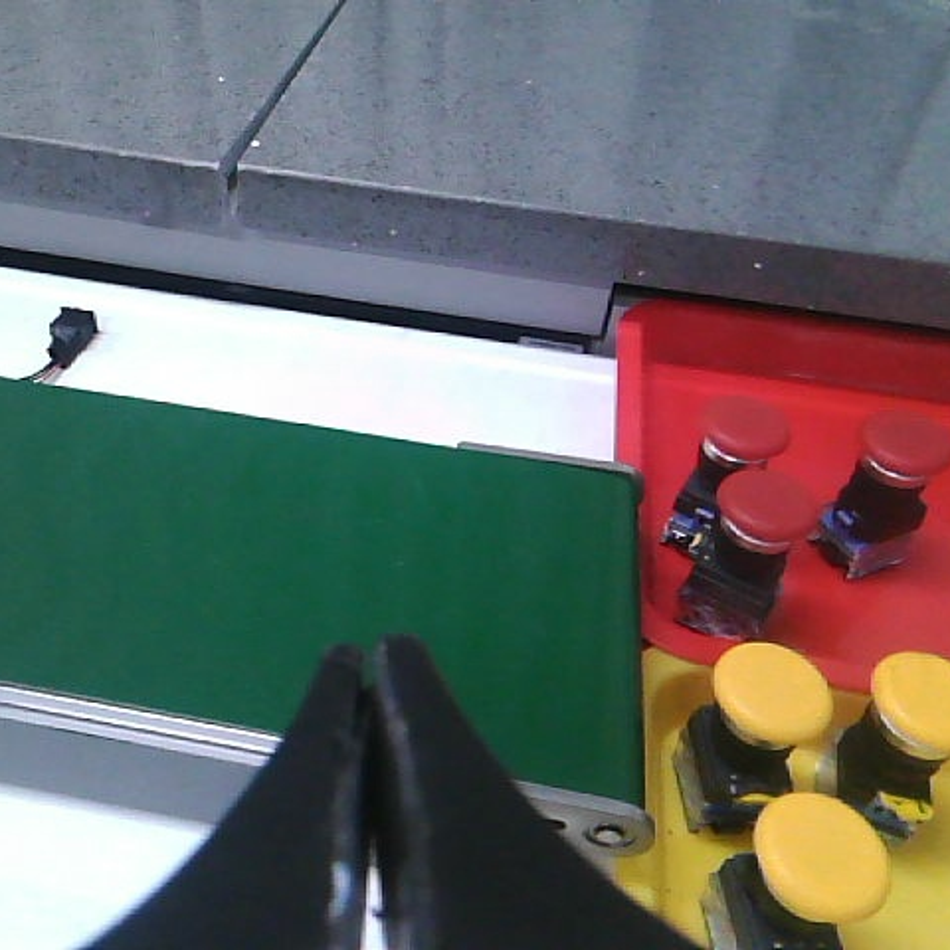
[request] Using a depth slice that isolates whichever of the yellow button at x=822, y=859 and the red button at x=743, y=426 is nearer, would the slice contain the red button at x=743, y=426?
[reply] No.
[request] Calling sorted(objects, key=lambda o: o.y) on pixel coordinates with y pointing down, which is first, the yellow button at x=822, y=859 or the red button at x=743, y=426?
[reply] The red button.
